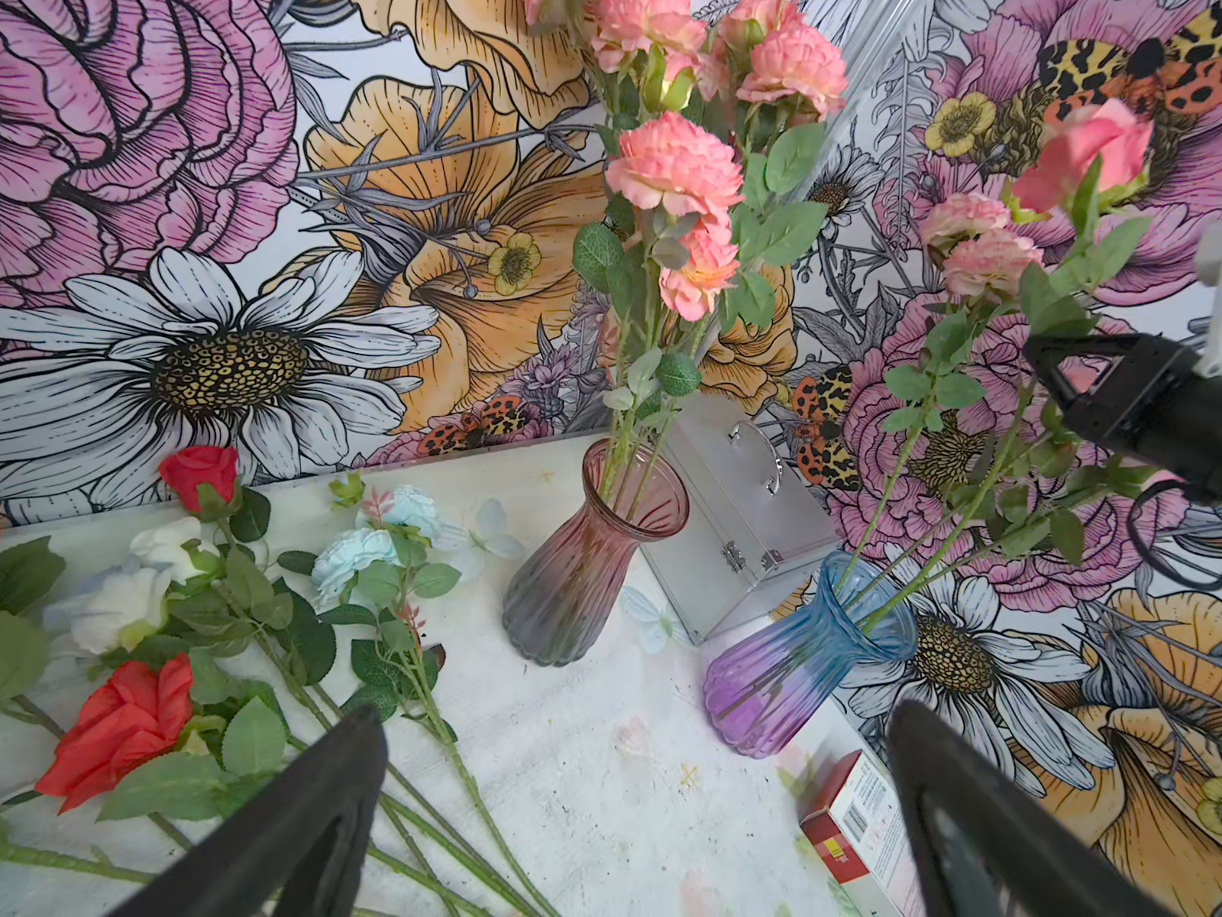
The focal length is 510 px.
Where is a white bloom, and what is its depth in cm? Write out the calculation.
Location: (158, 549)
Edges: (161, 526), (181, 581)
Span in the image = √((181 - 161)² + (581 - 526)²) = 59 px
Actual span ≈ 4.5 cm
Distance from the camera = focal length · actual span / span in the image = 510 · 4.5 / 59 = 38.9 cm
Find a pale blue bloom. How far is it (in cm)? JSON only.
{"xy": [366, 545], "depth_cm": 44.3}
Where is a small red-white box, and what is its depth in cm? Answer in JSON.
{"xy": [855, 823], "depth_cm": 51.3}
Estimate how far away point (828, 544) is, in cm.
61.6
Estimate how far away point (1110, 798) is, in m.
0.549
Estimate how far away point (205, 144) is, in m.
0.318
